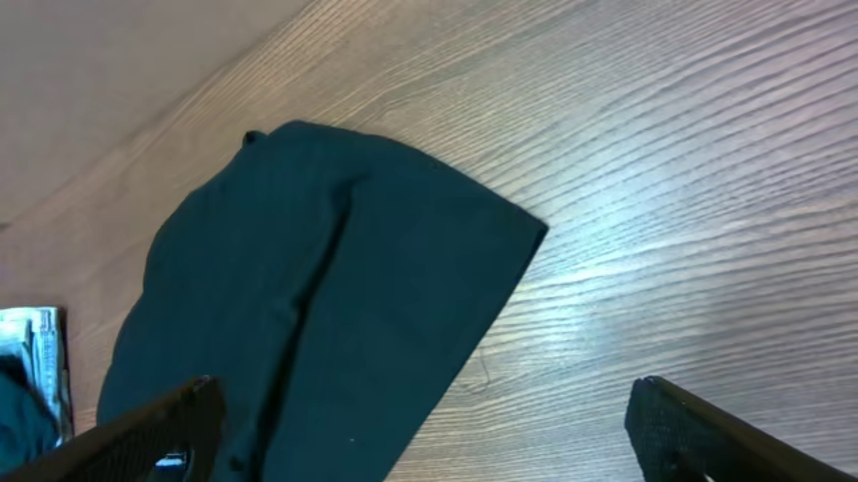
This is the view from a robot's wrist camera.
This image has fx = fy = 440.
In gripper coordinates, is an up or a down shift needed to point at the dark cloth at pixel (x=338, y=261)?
down
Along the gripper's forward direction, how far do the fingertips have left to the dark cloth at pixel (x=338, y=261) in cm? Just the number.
33.5
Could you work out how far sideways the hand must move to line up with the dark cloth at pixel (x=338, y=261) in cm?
9.3 left
